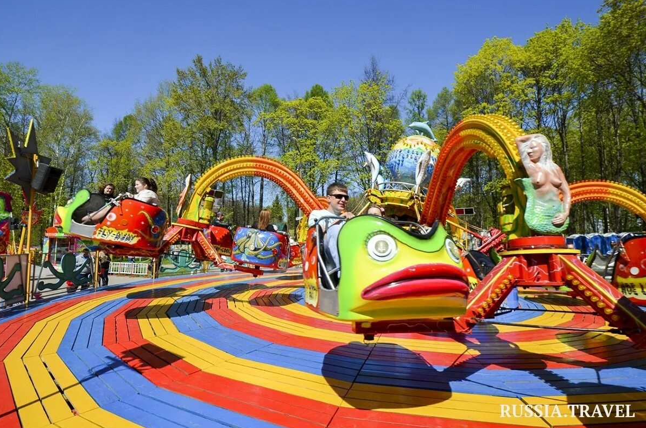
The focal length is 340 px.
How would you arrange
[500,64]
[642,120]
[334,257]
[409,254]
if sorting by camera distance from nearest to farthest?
[409,254], [334,257], [642,120], [500,64]

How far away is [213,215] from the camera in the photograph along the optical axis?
7652mm

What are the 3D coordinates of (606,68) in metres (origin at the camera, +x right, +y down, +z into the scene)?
(15.79, -8.11, 19.00)

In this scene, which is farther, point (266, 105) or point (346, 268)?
point (266, 105)

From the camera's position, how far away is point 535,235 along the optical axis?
420 centimetres

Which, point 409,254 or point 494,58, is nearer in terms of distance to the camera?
point 409,254

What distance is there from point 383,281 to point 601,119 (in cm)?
2948

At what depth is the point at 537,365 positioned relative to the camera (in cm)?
422

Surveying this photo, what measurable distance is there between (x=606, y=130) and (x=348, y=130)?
18073mm

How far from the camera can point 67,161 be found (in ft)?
101

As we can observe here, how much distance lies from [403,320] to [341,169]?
85.5ft

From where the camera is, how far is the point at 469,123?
5169mm

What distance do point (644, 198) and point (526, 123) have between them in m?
19.3

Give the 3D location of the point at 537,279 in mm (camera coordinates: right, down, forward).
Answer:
(2615, 802, 4151)

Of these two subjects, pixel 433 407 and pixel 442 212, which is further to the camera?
pixel 442 212

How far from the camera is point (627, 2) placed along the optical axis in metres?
17.3

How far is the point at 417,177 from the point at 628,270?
243 inches

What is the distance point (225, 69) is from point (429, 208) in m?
25.6

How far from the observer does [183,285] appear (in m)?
10.8

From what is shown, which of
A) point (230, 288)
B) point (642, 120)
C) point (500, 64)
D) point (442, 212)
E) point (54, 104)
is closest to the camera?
point (442, 212)

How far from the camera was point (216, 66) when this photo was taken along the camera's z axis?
2729 cm

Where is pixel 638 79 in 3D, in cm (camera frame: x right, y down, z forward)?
(1696, -725, 1830)

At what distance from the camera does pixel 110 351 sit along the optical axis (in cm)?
454
